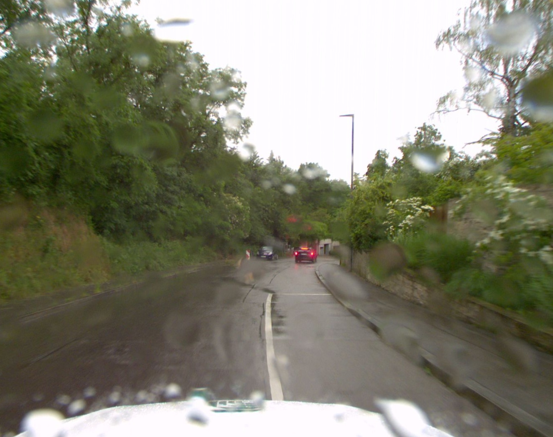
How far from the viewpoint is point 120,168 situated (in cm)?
1724

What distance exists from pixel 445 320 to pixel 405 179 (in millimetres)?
11308

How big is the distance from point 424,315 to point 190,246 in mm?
19740

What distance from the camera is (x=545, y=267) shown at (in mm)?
7352

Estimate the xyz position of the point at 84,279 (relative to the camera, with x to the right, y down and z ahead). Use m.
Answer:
(-7.14, 2.21, 13.85)

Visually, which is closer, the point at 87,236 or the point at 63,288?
the point at 63,288

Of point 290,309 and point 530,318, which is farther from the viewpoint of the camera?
point 290,309

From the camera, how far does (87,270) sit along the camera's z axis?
14.2 m

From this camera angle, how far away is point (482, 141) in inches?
418

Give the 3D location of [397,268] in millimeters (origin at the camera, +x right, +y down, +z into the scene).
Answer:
(3283, 1435, 11842)

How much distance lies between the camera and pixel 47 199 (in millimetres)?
13586

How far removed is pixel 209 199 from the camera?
33.4 metres

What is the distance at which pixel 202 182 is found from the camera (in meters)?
32.8

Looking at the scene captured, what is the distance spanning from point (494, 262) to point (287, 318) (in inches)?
152

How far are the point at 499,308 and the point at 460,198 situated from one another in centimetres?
266

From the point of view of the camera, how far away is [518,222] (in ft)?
24.6

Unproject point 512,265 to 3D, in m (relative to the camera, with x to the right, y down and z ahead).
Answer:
(3.95, 0.84, 7.49)

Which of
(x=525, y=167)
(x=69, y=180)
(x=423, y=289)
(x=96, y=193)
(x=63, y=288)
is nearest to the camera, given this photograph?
(x=525, y=167)

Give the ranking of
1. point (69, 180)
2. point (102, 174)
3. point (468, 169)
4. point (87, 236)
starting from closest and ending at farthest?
point (69, 180) < point (87, 236) < point (102, 174) < point (468, 169)

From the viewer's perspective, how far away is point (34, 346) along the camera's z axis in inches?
441

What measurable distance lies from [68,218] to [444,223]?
13431 millimetres

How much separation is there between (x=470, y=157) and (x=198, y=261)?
17.8m

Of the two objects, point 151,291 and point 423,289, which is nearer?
point 423,289
